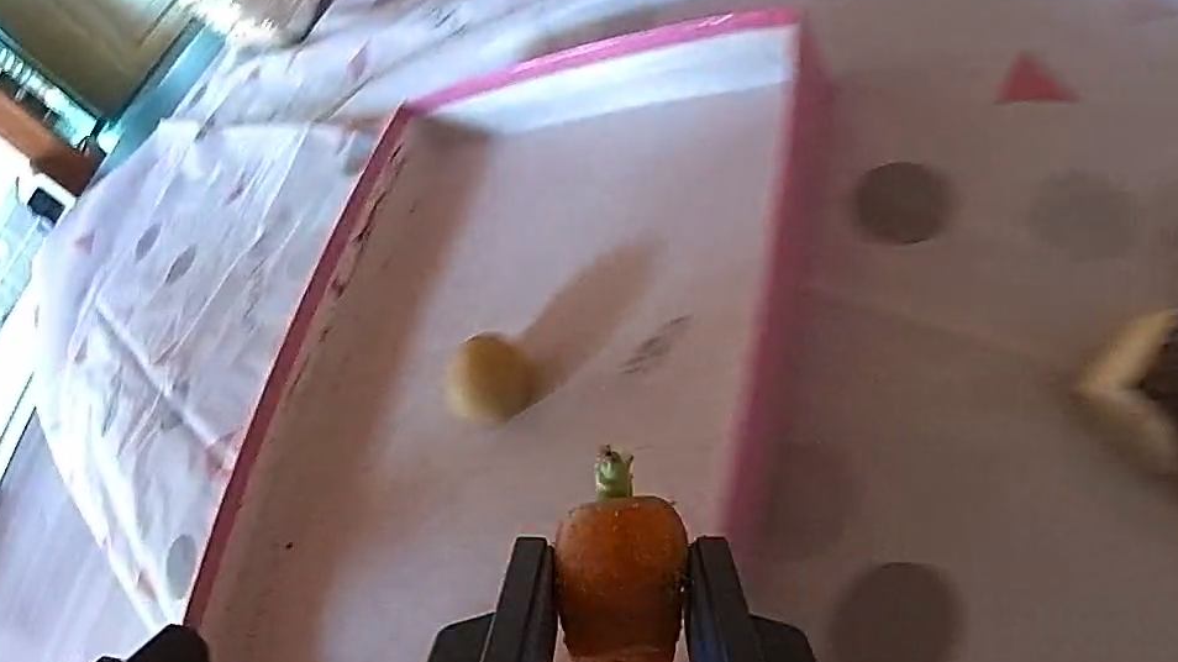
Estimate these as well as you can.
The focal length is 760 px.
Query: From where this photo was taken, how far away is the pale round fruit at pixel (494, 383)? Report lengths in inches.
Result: 8.8 inches
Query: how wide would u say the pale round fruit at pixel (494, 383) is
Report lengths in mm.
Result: 27 millimeters
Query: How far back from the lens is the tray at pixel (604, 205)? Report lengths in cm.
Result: 26.2 centimeters
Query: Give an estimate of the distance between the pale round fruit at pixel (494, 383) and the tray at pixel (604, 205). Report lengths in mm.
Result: 79 millimeters
